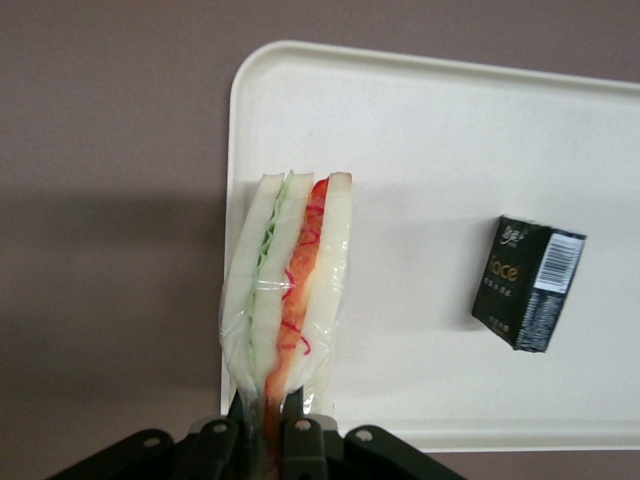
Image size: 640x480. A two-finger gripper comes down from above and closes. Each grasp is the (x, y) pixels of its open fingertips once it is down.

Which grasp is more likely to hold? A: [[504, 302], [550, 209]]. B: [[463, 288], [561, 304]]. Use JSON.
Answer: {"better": "B", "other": "finger_hits_object"}

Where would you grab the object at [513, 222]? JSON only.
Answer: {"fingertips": [[500, 341], [528, 210]]}

